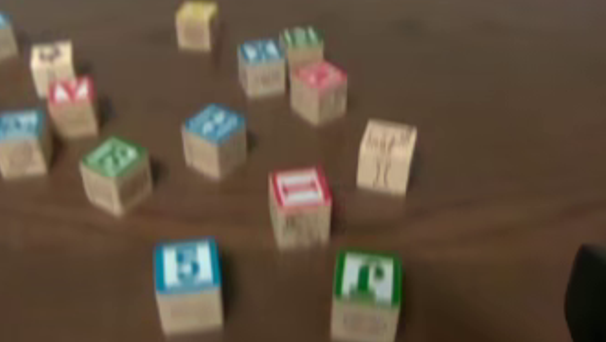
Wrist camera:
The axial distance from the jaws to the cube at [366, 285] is 13.7 centimetres.
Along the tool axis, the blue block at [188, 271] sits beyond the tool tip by 14.8 centimetres.
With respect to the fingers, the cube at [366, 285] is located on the right.
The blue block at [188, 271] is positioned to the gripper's left.
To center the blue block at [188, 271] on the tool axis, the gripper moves 3.1 centimetres left and 12.2 centimetres down.
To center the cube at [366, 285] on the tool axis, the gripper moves 5.0 centimetres right and 12.0 centimetres down.
